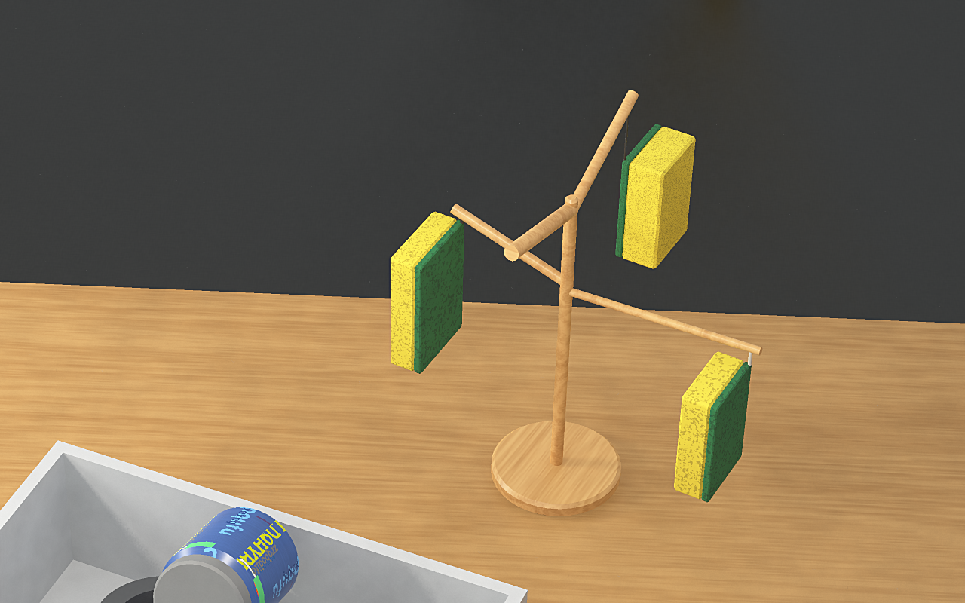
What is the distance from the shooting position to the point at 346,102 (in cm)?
433.6

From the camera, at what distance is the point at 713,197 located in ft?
13.670

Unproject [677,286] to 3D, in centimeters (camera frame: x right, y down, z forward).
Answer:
(28.2, -2.2, 399.9)

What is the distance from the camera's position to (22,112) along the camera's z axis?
4.292m

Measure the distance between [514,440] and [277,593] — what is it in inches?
14.27

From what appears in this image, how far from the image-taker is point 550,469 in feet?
7.617

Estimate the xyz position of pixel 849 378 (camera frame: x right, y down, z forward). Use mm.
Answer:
(325, 68, 2446)

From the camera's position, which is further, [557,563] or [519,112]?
[519,112]

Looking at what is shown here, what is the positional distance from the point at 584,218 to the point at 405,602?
2053mm

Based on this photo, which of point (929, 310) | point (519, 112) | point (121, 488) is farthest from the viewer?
point (519, 112)

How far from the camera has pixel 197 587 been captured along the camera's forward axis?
2008 millimetres

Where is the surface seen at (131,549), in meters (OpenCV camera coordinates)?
(-0.280, 0.197, 2.202)

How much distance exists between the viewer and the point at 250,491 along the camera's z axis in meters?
2.313

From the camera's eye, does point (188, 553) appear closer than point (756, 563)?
Yes

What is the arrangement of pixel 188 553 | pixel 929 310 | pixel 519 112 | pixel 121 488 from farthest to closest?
1. pixel 519 112
2. pixel 929 310
3. pixel 121 488
4. pixel 188 553

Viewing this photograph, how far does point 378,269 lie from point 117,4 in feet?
2.687

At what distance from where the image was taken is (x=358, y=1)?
456.2 cm

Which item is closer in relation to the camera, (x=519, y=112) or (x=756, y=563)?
(x=756, y=563)

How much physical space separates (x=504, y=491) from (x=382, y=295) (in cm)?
167.5

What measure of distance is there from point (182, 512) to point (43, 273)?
6.187 feet

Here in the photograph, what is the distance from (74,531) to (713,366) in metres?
0.529

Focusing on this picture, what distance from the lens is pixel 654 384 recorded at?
2432 millimetres

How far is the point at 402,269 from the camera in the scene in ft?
7.182
